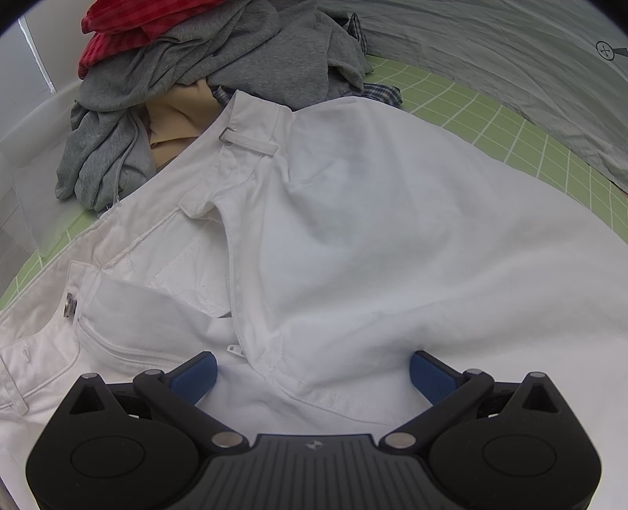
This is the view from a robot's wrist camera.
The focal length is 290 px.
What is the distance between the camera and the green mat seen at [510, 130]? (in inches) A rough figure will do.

10 in.

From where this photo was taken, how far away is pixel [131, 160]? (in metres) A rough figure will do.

0.21 m.

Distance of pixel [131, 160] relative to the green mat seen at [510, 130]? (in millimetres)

412 mm.

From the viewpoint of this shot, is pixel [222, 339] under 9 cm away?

No.

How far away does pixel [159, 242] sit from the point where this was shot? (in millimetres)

192 mm.

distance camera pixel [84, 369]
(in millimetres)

134 mm.

